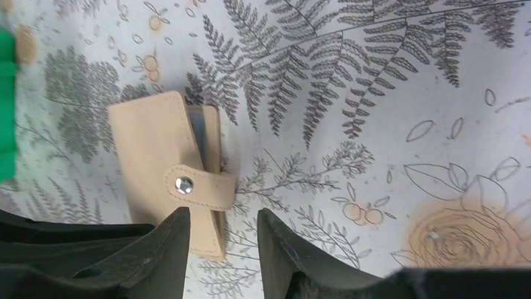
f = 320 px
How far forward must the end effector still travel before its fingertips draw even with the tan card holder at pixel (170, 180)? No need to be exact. 0.03 m.
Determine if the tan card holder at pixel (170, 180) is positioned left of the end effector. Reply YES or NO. YES.
